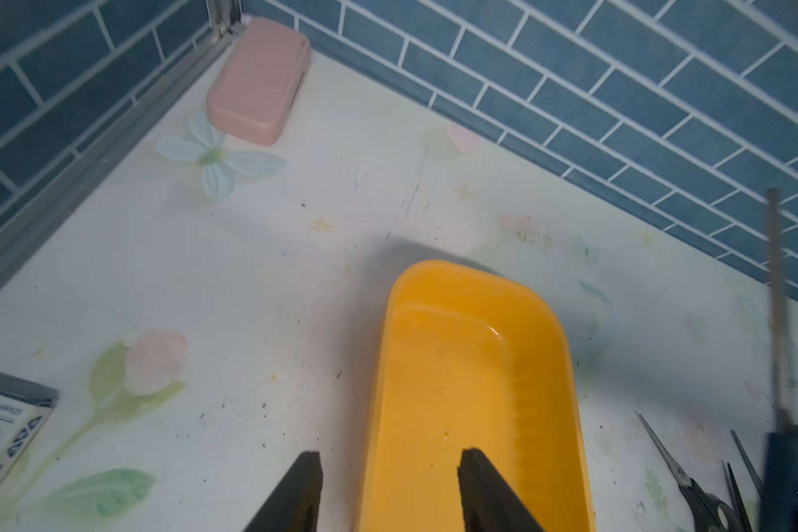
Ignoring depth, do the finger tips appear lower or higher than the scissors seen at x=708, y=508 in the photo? The finger tips are higher in the photo.
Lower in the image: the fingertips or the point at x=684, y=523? In the image, the point at x=684, y=523 appears lower than the fingertips.
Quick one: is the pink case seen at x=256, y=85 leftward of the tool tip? yes
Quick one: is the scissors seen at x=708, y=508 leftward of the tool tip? no
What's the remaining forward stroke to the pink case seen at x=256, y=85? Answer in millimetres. Moving straight along its axis, the tool tip reaches the level of the pink case seen at x=256, y=85 after 319 mm.
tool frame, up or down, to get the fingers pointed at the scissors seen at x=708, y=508 In the gripper's frame, pointing straight at the scissors seen at x=708, y=508 requires the gripper to move down.
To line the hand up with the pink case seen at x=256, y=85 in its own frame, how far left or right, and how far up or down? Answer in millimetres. The sideways and vertical offset from the gripper's axis to the pink case seen at x=256, y=85 is 148 mm left and 118 mm up.
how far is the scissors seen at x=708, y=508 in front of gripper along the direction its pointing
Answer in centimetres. The along-axis distance from the fingertips to the scissors seen at x=708, y=508 works out to 11.3 cm.
